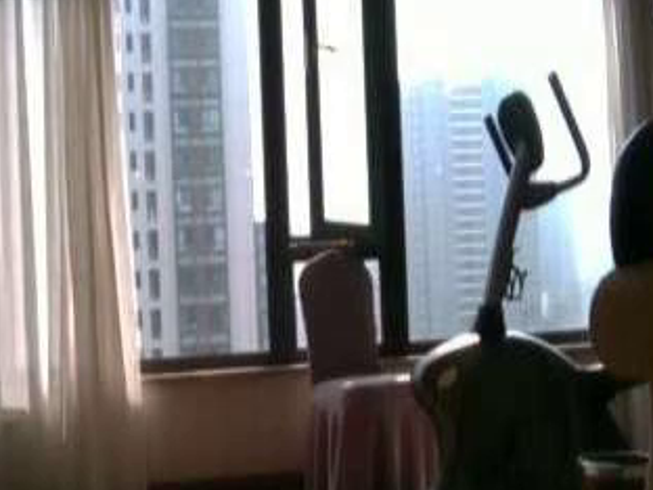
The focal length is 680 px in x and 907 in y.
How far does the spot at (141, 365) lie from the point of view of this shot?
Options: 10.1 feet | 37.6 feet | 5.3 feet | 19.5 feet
10.1 feet
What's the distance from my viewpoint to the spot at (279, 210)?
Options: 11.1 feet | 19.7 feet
11.1 feet
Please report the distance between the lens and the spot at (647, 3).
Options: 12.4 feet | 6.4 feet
12.4 feet
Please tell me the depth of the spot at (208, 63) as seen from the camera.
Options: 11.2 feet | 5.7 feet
11.2 feet
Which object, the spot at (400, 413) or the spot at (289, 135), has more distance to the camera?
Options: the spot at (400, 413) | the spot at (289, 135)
the spot at (289, 135)
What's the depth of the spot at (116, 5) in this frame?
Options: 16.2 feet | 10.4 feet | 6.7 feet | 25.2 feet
10.4 feet
